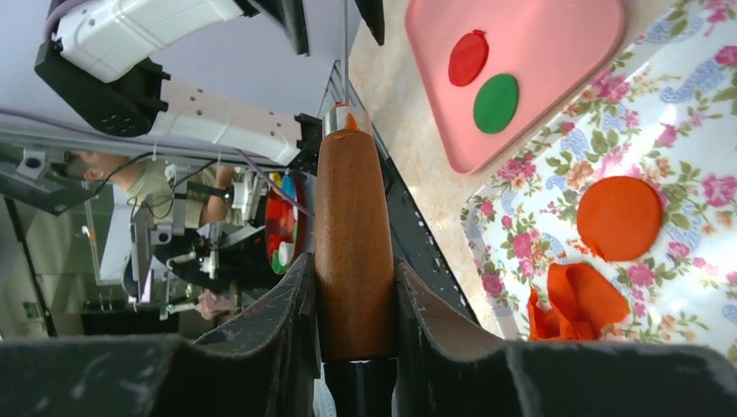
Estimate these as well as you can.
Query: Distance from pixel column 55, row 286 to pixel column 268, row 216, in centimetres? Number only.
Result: 393.4
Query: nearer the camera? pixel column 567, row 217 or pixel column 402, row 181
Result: pixel column 567, row 217
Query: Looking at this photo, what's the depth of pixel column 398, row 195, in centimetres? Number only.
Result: 57.8
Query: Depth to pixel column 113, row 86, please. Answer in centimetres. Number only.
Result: 39.9
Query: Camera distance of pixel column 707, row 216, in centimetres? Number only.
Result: 23.4
